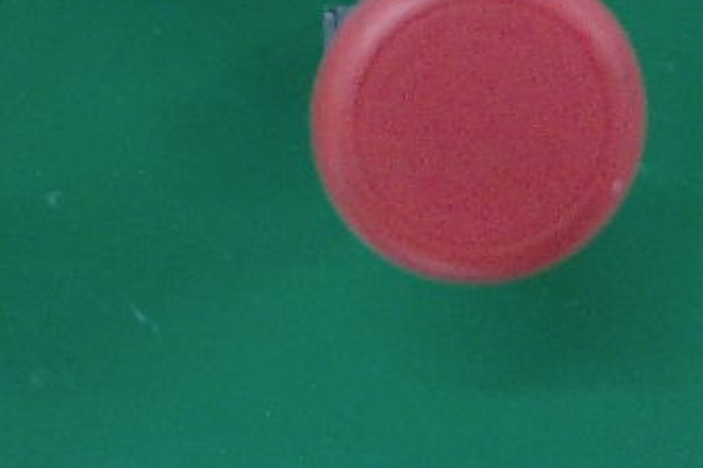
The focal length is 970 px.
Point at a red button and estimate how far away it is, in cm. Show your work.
Location: (479, 96)
Endpoints: (313, 117), (643, 117)
Size in the image = 643 - 313 = 330 px
True size ~ 5.4 cm
Distance from the camera = focal length * true size / size in the image = 970 * 5.4 / 330 = 15.9 cm
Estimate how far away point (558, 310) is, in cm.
19.1
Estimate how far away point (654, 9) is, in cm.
18.2
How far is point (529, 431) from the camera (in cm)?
19.5
